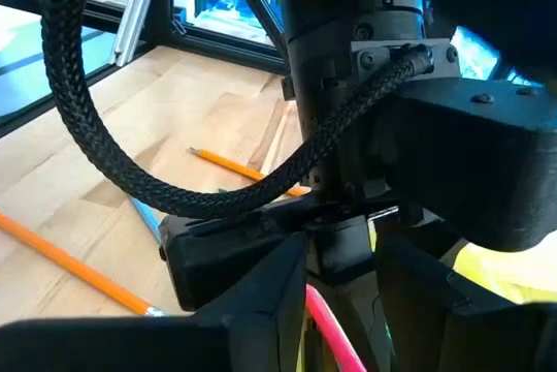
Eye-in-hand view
Q: Which direction and how far sideways to align the fingertips with the orange pencil at x=52, y=252?
A: 17.7 cm left
Q: Looking through the wrist camera, do I go up or down to face the orange pencil at x=52, y=252 head-on?
A: down
Q: Would the hand remain short of the orange pencil at x=52, y=252 following a 4 cm forward move along its axis?
A: yep
